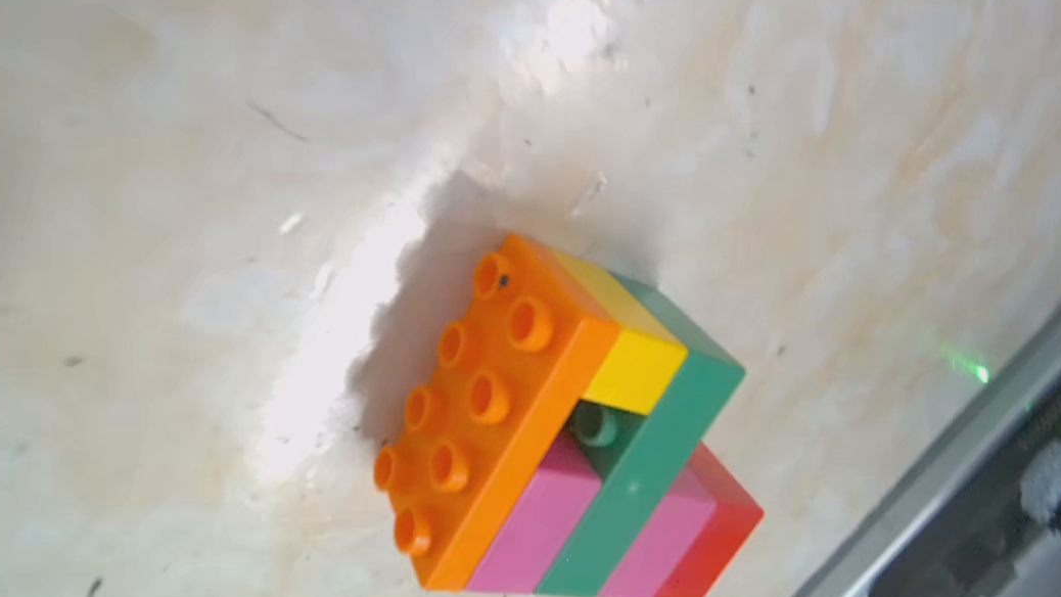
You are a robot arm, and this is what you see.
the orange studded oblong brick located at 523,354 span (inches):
2.5
